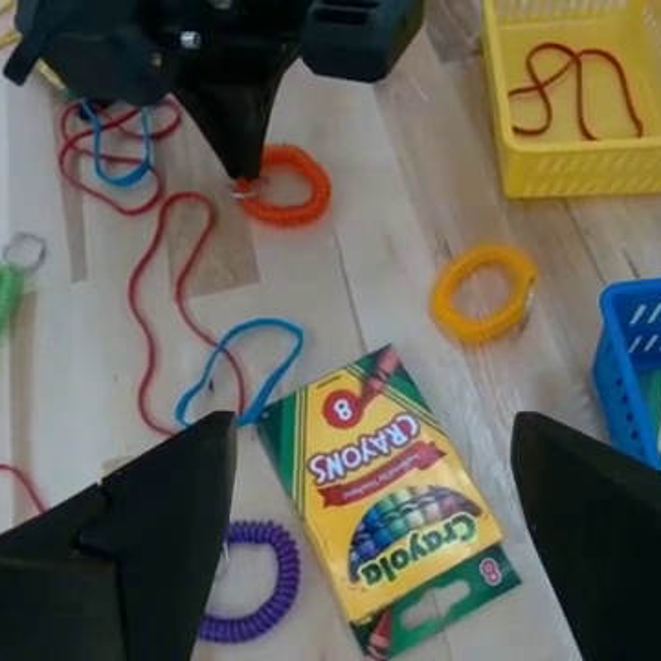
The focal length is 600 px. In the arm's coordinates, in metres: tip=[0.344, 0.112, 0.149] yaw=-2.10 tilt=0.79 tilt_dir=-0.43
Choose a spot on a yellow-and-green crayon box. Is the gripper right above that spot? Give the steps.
Yellow-and-green crayon box: at (395, 494)
Spot straight below the gripper: (379, 529)
Offset right in the picture ≈ 0.008 m
Offset up in the picture ≈ 0.015 m
Picture right, in the arm's axes = (cos(yaw), sin(yaw)) = (cos(-2.10), sin(-2.10)) = (-0.505, -0.863)
Picture up, in the arm's axes = (-sin(yaw), cos(yaw)) = (0.863, -0.505)
Move = offset right × picture right + offset up × picture up = 0.008 × (-0.505, -0.863) + 0.015 × (0.863, -0.505) = (0.009, -0.014) m
New position = tip + move = (0.344, 0.112) + (0.009, -0.014) = (0.353, 0.098) m
Distance to move = √(0.009² + (-0.014)²) = 0.017 m
Lined up (within 0.02 m)? 0.017 < 0.02, so yes
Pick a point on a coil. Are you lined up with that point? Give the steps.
Coil: at (289, 188)
Spot straight below the gripper: (379, 529)
Offset right in the picture ≈ -0.042 m
Offset up in the picture ≈ 0.183 m
Picture right, in the arm's axes = (cos(yaw), sin(yaw)) = (cos(-2.10), sin(-2.10)) = (-0.505, -0.863)
Picture up, in the arm's axes = (-sin(yaw), cos(yaw)) = (0.863, -0.505)
Move = offset right × picture right + offset up × picture up = -0.042 × (-0.505, -0.863) + 0.183 × (0.863, -0.505) = (0.179, -0.056) m
New position = tip + move = (0.344, 0.112) + (0.179, -0.056) = (0.523, 0.056) m
Distance to move = √(0.179² + (-0.056)²) = 0.188 m
Lined up (within 0.02 m)? 0.188 ≥ 0.02, so no
